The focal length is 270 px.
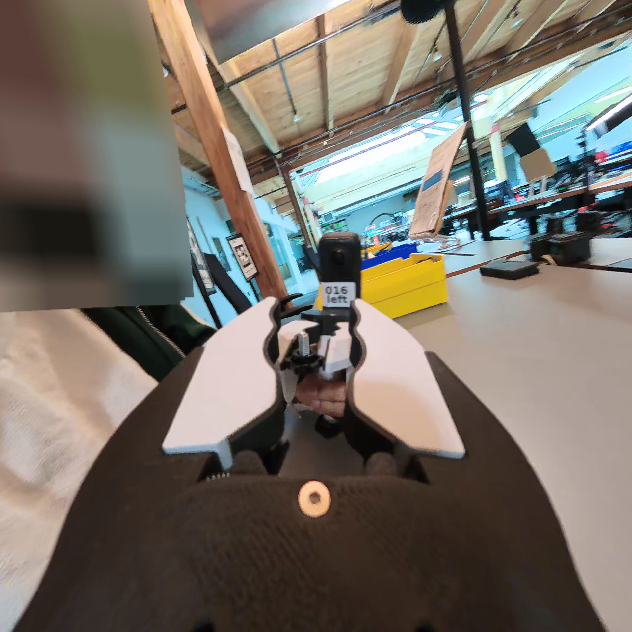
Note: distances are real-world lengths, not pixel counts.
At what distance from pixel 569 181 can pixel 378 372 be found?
9.736 feet

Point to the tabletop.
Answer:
(513, 342)

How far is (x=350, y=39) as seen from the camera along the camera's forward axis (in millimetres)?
3413

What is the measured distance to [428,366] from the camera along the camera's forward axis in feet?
0.287

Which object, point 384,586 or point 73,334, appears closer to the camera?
point 384,586

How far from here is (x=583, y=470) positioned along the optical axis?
7.04 inches

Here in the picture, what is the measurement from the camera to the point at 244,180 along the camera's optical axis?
75.29 inches

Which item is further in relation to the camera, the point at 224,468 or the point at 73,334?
the point at 73,334

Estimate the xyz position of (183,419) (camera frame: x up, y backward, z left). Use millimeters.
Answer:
(-27, -69, 34)

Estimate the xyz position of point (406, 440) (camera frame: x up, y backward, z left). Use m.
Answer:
(-0.031, -0.065, -0.022)

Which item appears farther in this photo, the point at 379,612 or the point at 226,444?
the point at 226,444

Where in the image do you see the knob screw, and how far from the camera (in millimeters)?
[302, 360], 155 millimeters

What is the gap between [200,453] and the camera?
0.062m

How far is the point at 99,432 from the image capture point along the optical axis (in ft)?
0.810

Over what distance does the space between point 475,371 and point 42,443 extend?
41.9 centimetres

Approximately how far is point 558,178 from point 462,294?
9.385 feet

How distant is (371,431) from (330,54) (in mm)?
4606

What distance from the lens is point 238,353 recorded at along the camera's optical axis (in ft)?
0.299

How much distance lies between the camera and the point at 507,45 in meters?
4.822
